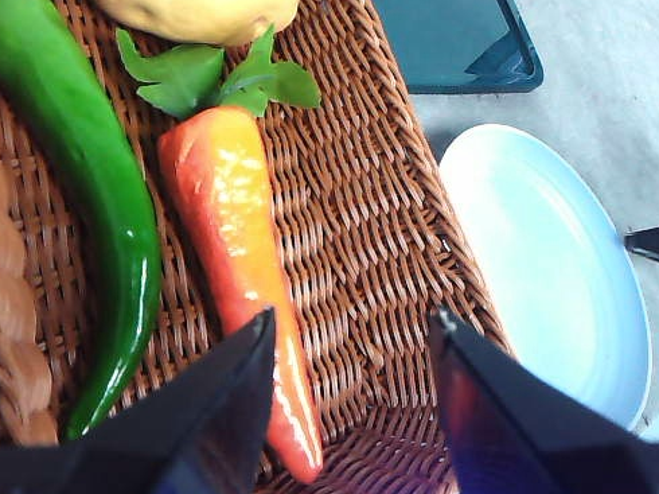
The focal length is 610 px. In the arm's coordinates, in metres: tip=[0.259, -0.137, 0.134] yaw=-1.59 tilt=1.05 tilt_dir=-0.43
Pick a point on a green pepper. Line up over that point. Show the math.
Green pepper: pixel (23, 41)
Spot straight below the gripper: (156, 430)
Offset right in the image ~ -0.080 m
Offset up in the image ~ 0.109 m
Image right, in the arm's axes = (cos(yaw), sin(yaw)) = (cos(-1.59), sin(-1.59)) = (-0.019, -1.000)
Image up, in the arm's axes = (-sin(yaw), cos(yaw)) = (1.000, -0.019)
Move = offset right * image right + offset up * image up = -0.080 * (-0.019, -1.000) + 0.109 * (1.000, -0.019) = (0.111, 0.078) m
New position = tip + move = (0.259, -0.137) + (0.111, 0.078) = (0.370, -0.059) m
Length of the move = sqrt(0.111**2 + 0.078**2) = 0.136 m
Lined up before moving (within 0.02 m)? 0.136 >= 0.02, so no
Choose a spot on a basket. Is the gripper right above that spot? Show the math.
Basket: pixel (375, 249)
Spot straight below the gripper: (156, 430)
Offset right in the image ~ 0.079 m
Offset up in the image ~ 0.086 m
Image right, in the arm's axes = (cos(yaw), sin(yaw)) = (cos(-1.59), sin(-1.59)) = (-0.019, -1.000)
Image up, in the arm's axes = (-sin(yaw), cos(yaw)) = (1.000, -0.019)
Move = offset right * image right + offset up * image up = 0.079 * (-0.019, -1.000) + 0.086 * (1.000, -0.019) = (0.084, -0.081) m
New position = tip + move = (0.259, -0.137) + (0.084, -0.081) = (0.343, -0.218) m
Length of the move = sqrt(0.084**2 + (-0.081)**2) = 0.117 m
Lined up (within 0.02 m)? 0.117 >= 0.02, so no
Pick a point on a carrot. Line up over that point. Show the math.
Carrot: pixel (211, 155)
Spot straight below the gripper: (156, 430)
Offset right in the image ~ -0.012 m (as if seen from straight overhead; perspective puts the point's pixel right of the landing spot)
Offset up in the image ~ 0.088 m
Image right, in the arm's axes = (cos(yaw), sin(yaw)) = (cos(-1.59), sin(-1.59)) = (-0.019, -1.000)
Image up, in the arm's axes = (-sin(yaw), cos(yaw)) = (1.000, -0.019)
Move = offset right * image right + offset up * image up = -0.012 * (-0.019, -1.000) + 0.088 * (1.000, -0.019) = (0.088, 0.010) m
New position = tip + move = (0.259, -0.137) + (0.088, 0.010) = (0.347, -0.127) m
Length of the move = sqrt(0.088**2 + 0.010**2) = 0.089 m
Lined up before moving (within 0.02 m)? 0.089 >= 0.02, so no
